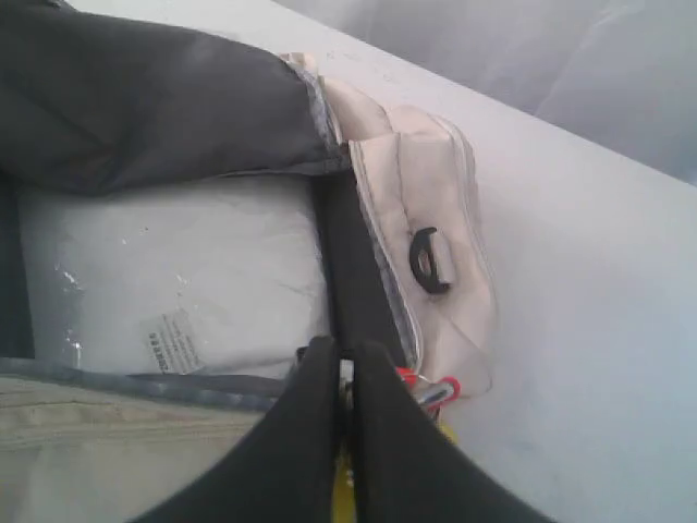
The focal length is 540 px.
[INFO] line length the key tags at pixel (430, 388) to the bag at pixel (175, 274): 20 centimeters
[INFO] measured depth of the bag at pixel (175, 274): 40 centimeters
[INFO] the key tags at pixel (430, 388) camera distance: 32 centimeters
